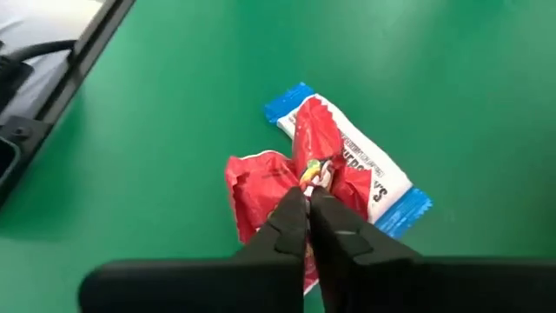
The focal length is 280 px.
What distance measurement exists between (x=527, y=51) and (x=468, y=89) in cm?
5.7

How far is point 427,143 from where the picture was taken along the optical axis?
16.3cm

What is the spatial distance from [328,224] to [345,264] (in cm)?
1.3

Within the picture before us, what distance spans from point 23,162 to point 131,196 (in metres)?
0.060

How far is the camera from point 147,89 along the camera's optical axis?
172 mm

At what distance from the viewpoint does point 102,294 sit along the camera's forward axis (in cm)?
3.5

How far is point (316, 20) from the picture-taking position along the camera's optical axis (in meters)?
0.198

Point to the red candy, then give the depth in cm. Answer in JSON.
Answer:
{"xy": [260, 188], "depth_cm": 11.2}

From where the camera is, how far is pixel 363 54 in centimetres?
18.7

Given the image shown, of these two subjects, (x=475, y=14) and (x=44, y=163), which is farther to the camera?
(x=475, y=14)

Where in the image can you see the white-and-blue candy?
[377,177]

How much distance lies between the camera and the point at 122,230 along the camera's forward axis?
5.52 inches

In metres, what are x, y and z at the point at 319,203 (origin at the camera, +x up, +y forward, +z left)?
(-0.015, 0.087, -0.013)

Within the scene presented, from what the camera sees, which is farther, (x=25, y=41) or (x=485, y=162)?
(x=25, y=41)

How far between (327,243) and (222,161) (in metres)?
0.094

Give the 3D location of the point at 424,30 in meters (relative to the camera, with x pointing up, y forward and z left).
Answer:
(0.087, 0.197, -0.104)

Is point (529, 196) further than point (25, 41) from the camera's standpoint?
No

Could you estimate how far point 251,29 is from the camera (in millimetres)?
193

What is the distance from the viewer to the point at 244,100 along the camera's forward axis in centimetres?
17.0
